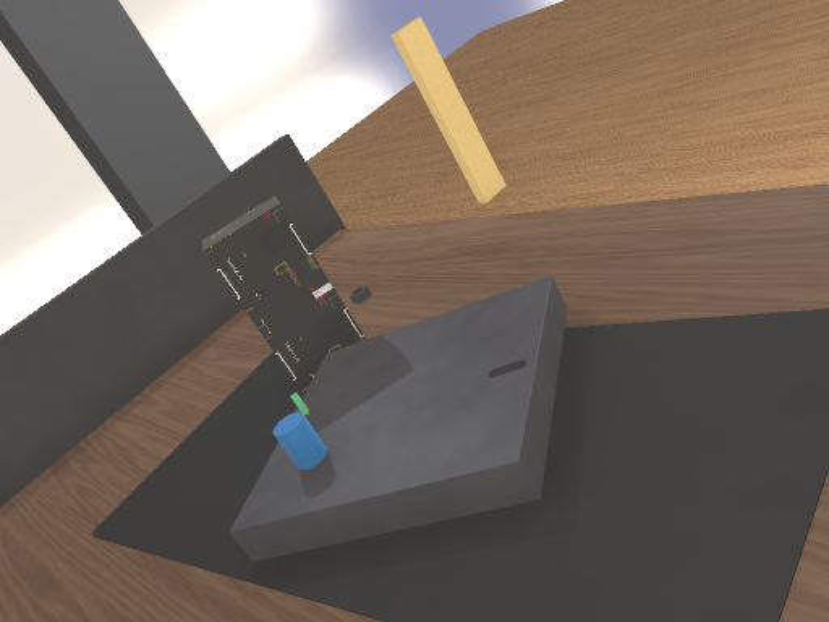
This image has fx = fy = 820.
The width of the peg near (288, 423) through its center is 24 mm.
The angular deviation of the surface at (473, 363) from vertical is 90 deg.
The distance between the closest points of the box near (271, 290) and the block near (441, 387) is 10 mm.
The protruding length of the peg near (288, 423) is 32 mm.
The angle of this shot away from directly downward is 67 deg.
